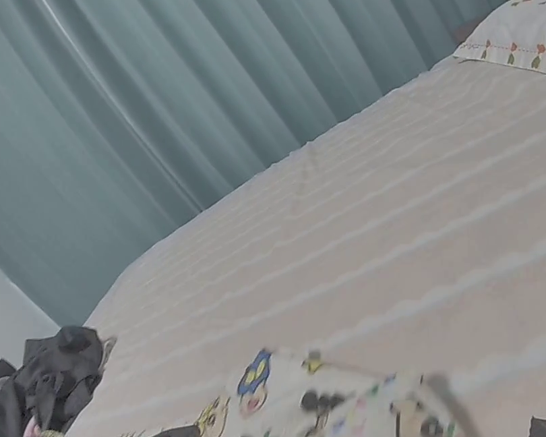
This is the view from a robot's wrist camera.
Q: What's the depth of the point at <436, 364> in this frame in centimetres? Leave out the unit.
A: 18.2
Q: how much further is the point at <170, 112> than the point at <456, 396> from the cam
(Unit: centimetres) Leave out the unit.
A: 133.7
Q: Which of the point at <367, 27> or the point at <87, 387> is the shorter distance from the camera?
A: point at <87, 387>
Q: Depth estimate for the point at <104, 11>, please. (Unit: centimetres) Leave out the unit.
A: 135.0
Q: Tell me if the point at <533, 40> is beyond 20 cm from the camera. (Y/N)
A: Y.
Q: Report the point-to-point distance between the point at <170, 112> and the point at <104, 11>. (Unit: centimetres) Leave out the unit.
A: 52.8
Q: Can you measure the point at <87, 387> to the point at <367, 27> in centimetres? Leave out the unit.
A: 136.3
